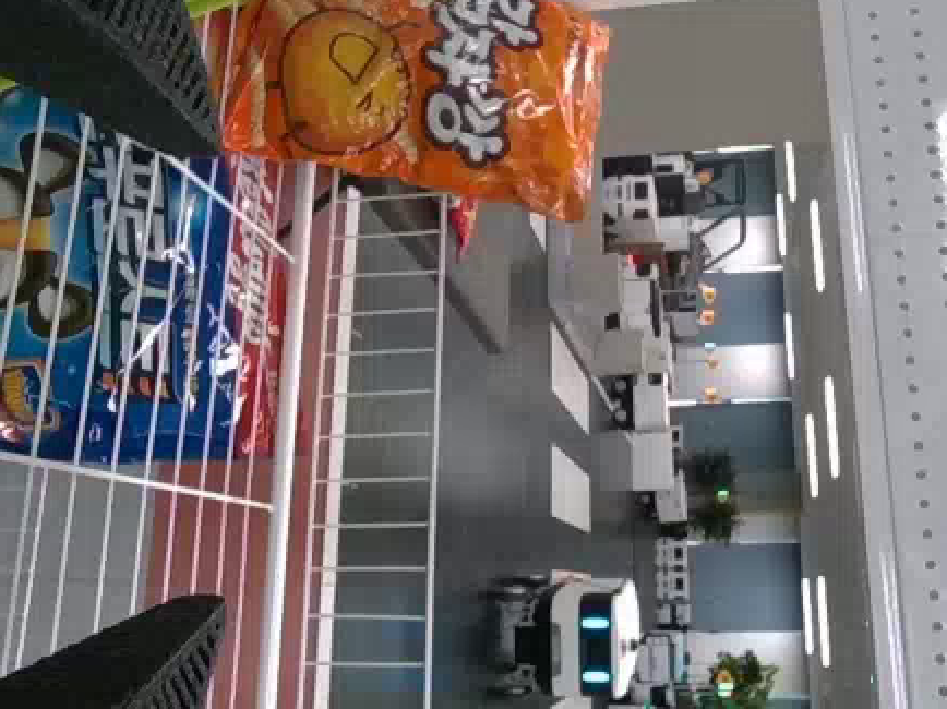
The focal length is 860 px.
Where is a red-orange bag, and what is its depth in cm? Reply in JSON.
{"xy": [428, 77], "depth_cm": 49.5}
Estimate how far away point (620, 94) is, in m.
2.217
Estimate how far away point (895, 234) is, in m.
0.495
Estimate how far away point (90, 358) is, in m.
0.462
